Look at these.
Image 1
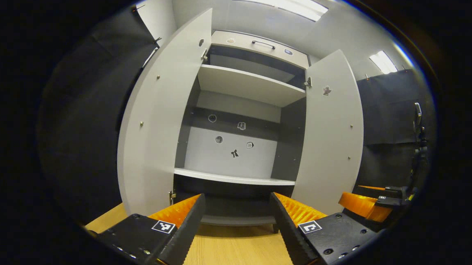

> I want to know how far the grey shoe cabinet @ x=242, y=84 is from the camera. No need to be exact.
Somewhere near 0.49 metres.
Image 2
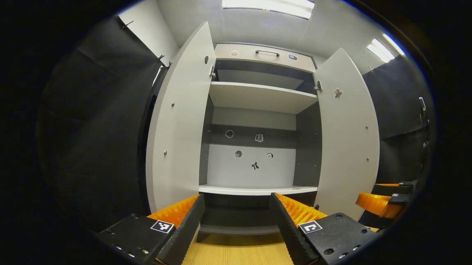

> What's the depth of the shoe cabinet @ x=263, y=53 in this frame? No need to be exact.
The shoe cabinet @ x=263, y=53 sits about 0.46 metres away.
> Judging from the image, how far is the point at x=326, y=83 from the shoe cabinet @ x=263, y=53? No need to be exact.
About 0.29 metres apart.
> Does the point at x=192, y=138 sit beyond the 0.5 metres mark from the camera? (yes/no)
no
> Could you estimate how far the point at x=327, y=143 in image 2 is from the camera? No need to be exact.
Somewhere near 0.37 metres.
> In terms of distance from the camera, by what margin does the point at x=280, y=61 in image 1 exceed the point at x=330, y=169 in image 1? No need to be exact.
The point at x=280, y=61 in image 1 is farther by 0.18 metres.
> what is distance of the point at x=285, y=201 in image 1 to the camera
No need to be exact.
0.11 metres, roughly.
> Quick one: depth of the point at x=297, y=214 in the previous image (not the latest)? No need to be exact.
It's 0.08 metres away.
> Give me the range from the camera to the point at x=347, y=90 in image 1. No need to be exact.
Estimated at 0.25 metres.
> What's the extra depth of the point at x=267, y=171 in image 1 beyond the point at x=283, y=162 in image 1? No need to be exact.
About 0.10 metres further away.
